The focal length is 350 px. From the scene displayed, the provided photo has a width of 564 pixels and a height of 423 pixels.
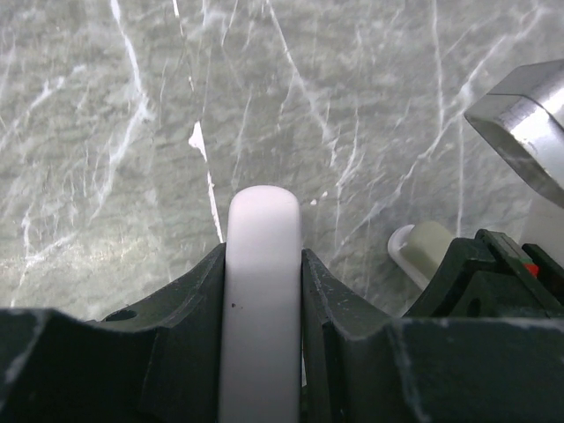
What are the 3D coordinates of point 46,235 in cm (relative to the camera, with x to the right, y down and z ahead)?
(-13.8, 1.3, 20.1)

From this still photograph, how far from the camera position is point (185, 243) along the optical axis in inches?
8.67

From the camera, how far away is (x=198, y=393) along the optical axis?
0.293ft

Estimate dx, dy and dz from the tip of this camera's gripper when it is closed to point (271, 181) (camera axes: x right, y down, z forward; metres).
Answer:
(0.000, -0.040, 0.092)

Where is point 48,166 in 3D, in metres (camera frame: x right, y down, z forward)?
(-0.140, -0.029, 0.206)

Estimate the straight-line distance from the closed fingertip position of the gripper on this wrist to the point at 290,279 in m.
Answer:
0.031

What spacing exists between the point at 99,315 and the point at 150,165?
0.315 ft

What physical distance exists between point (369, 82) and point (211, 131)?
0.133 meters

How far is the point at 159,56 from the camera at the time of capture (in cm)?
23.2

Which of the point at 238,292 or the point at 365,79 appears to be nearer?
the point at 238,292

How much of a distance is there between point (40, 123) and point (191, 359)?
0.652ft

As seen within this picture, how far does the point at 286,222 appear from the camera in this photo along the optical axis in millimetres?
125

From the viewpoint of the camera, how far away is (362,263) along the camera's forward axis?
25.0cm

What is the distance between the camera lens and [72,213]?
0.675 ft

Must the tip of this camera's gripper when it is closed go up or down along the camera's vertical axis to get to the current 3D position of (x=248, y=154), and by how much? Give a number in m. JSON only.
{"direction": "up", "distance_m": 0.059}

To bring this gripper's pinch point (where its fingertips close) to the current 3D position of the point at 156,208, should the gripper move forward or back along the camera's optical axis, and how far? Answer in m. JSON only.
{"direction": "forward", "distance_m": 0.069}

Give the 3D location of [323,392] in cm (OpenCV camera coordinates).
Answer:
(0.9, 3.9, 7.5)

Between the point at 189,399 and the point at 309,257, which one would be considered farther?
the point at 309,257

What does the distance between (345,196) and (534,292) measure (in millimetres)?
165

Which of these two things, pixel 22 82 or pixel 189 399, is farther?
pixel 22 82

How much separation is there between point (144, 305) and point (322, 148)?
196mm

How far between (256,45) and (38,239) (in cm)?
19.3

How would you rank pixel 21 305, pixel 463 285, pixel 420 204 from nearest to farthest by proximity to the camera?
pixel 463 285 < pixel 21 305 < pixel 420 204

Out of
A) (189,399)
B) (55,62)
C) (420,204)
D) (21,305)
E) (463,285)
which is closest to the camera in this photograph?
(189,399)

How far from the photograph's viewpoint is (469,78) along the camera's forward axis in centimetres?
30.1

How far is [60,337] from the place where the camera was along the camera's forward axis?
3.8cm

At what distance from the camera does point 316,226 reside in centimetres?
24.5
